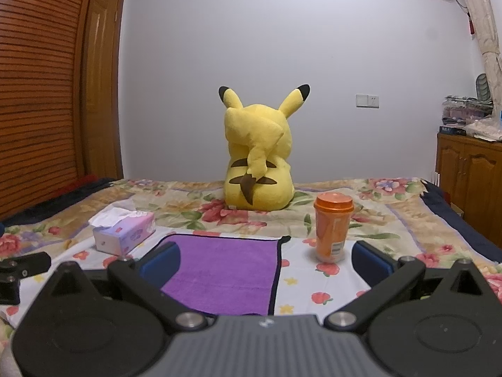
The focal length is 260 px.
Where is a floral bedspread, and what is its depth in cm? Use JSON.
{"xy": [391, 217], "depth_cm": 77.3}
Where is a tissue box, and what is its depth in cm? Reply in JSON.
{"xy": [118, 239], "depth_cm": 49.8}
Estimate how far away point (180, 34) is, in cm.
171.4
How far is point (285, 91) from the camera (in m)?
1.759
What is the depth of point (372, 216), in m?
0.802
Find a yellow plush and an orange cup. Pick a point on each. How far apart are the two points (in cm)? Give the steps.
Yellow plush: at (259, 182), depth ≈ 83.7 cm
Orange cup: at (333, 207), depth ≈ 48.5 cm
Gap across the image ≈ 16.0 cm
Depth gap = 83.7 - 48.5 = 35.2 cm
Total distance = sqrt(gap across the image^2 + depth gap^2) = sqrt(16.0^2 + 35.2^2) = 38.7 cm
